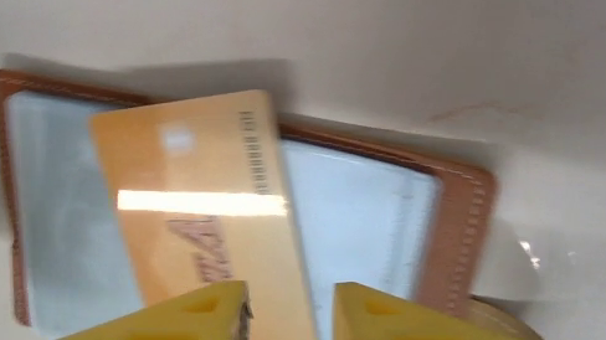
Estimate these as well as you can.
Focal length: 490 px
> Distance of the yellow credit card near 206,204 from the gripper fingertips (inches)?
2.1 in
